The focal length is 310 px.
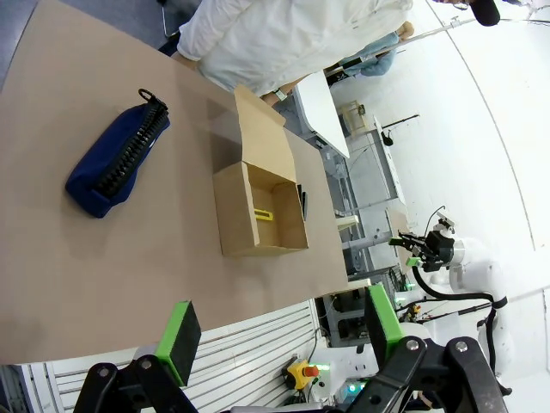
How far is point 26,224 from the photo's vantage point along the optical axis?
0.309 meters

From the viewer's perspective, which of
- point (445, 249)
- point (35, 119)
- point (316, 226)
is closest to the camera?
point (35, 119)

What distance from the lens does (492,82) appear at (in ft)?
11.452

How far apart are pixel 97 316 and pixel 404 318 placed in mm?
2640

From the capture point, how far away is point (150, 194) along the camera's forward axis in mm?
515

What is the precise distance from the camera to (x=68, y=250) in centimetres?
35.8

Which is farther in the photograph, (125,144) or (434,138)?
(434,138)

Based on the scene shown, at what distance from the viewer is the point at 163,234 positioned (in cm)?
51.7

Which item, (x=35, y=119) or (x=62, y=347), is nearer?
(x=62, y=347)

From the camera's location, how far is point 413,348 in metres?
0.100

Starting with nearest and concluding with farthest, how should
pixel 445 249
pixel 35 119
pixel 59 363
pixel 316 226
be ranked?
pixel 35 119 < pixel 59 363 < pixel 445 249 < pixel 316 226

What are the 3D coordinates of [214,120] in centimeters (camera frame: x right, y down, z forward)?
(-15.0, -22.2, 73.7)

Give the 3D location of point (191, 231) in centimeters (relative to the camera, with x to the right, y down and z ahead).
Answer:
(-16.0, 3.9, 57.6)

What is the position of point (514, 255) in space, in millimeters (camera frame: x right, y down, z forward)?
(3163, 594, 3230)

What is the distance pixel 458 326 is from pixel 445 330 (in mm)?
127

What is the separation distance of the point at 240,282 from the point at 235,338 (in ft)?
0.738

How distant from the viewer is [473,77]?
3664mm

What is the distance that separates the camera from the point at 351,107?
4323mm

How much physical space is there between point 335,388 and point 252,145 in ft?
2.899

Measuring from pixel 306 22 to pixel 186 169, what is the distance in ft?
1.453

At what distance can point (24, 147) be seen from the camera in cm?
32.4

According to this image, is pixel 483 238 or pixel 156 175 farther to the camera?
pixel 483 238

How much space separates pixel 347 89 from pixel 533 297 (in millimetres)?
4263
